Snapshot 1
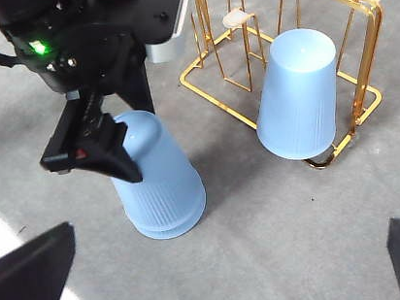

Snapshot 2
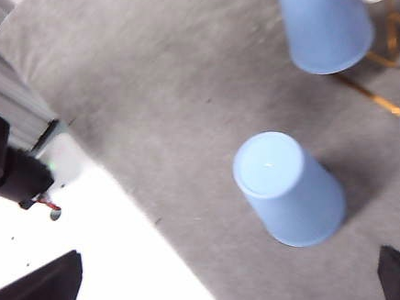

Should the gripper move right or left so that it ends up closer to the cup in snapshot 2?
Right

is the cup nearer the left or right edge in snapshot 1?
Right

